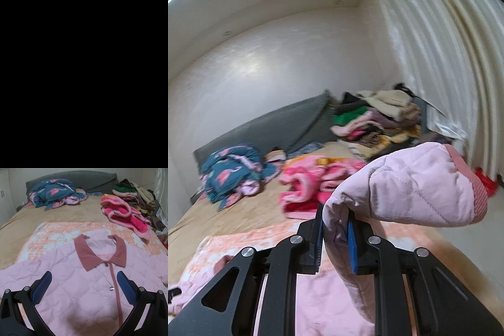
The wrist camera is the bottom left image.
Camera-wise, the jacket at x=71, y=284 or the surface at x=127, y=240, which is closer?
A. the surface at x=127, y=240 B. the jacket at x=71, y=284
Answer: B
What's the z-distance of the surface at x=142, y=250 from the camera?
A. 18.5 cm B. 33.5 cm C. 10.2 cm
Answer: B
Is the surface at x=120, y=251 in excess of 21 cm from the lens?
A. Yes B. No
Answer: A
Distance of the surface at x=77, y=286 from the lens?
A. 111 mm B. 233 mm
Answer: B
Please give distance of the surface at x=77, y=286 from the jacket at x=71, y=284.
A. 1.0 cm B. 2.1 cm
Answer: B
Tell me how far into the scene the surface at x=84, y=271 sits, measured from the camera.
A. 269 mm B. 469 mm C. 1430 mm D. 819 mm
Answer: A
